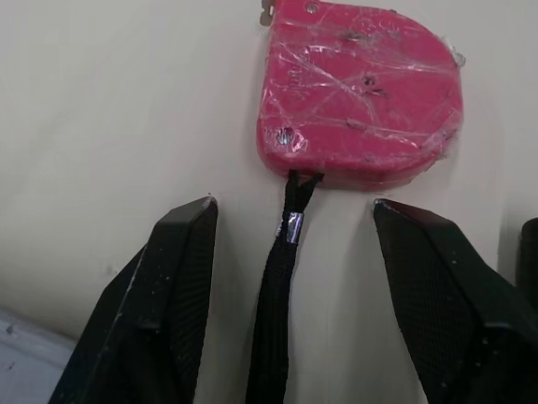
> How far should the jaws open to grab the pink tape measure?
2 inches.
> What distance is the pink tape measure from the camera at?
4 inches.
